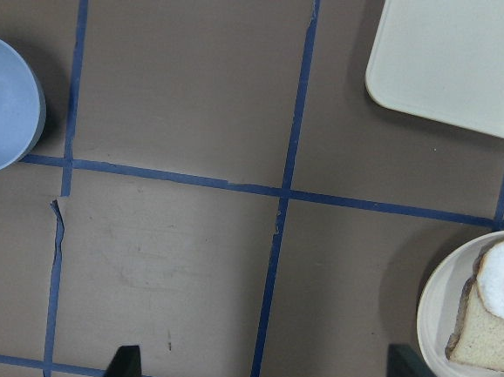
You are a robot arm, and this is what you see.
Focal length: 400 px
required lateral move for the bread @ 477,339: right
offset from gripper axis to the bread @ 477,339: right: 26.0 cm, then down: 11.8 cm
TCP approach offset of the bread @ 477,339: 27.6 cm
